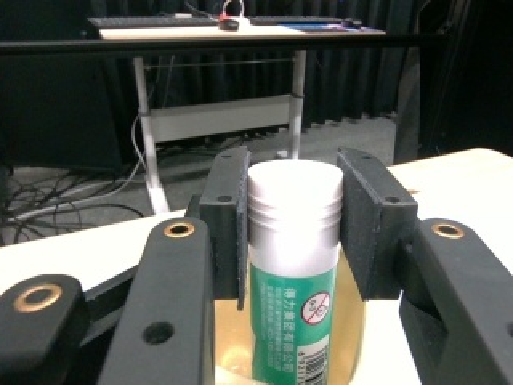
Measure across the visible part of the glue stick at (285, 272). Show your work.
Physical size: about 2.2 cm
Edge pixels: (250, 272), (334, 272)
Size in the image = 334 - 250 = 84 px
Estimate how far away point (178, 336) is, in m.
0.049
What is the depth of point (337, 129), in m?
2.409
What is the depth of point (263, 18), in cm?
141.9
